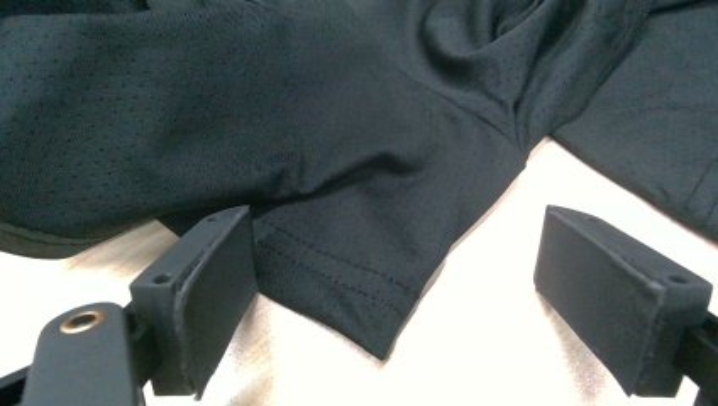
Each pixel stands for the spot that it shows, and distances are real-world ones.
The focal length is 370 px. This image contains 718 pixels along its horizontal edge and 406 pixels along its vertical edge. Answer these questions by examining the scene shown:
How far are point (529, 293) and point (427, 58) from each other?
0.11 m

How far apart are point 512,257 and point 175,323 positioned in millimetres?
106

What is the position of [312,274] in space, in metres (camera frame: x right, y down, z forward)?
(-0.013, 0.020, 0.104)

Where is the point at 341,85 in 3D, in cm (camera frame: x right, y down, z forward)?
(-0.7, -4.5, 13.9)

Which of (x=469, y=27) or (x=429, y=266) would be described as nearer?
(x=429, y=266)

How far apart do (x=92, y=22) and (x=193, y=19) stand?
0.02 metres

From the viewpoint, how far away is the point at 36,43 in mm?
76

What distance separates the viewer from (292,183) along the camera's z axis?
0.383 ft

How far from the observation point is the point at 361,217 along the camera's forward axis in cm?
12.0

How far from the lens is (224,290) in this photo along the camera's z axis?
7.8 centimetres

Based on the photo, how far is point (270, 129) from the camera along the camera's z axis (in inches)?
4.45

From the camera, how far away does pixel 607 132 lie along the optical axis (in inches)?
5.80

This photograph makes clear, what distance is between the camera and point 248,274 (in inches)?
3.52

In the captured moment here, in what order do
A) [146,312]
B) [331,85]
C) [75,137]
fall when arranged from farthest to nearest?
[331,85]
[75,137]
[146,312]

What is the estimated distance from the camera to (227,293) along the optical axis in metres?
0.08

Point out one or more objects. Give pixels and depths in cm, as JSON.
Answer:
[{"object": "T-shirt", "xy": [254, 109], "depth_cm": 10.4}]

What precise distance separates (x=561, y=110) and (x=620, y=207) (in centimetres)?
4.4
